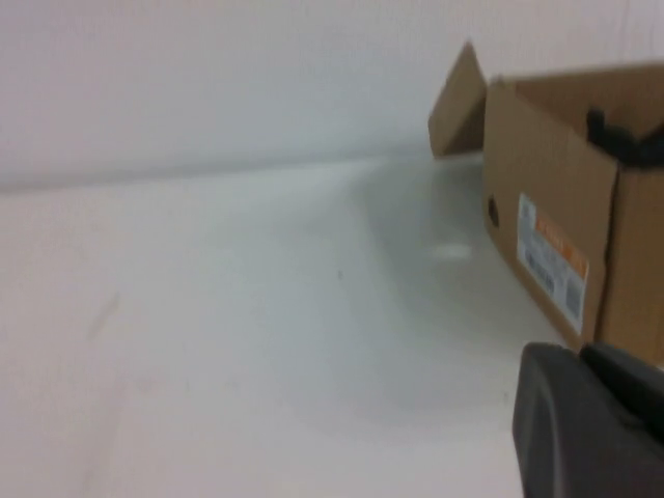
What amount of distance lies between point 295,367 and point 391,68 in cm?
43.3

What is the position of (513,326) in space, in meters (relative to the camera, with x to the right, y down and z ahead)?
(0.129, 0.044, 0.443)

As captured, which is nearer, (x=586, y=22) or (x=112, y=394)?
(x=112, y=394)

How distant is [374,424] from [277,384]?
74 mm

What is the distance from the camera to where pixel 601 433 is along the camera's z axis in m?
0.080

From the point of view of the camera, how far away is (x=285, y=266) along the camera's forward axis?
0.548 meters

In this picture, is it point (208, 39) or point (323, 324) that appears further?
point (208, 39)

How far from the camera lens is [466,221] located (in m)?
0.596

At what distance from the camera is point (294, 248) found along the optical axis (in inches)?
22.69

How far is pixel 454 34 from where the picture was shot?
2.336 ft

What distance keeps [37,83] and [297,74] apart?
11.52 inches

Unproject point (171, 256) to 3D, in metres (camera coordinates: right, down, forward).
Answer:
(-0.144, -0.006, 0.581)

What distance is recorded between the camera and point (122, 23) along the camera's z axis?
27.18 inches

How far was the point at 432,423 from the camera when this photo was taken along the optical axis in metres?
0.368

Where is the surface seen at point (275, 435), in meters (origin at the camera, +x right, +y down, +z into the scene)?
(-0.031, 0.101, 0.372)

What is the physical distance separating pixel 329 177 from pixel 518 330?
13.73 inches

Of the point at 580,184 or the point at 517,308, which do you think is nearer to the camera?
the point at 580,184

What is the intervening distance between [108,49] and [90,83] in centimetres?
4.6

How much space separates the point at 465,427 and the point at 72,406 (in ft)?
0.817

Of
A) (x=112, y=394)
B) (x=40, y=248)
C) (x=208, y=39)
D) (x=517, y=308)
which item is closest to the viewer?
(x=112, y=394)

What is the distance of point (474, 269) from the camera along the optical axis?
515mm

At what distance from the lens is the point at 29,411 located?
1.341 feet

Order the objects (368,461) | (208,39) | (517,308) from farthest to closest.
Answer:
1. (208,39)
2. (517,308)
3. (368,461)
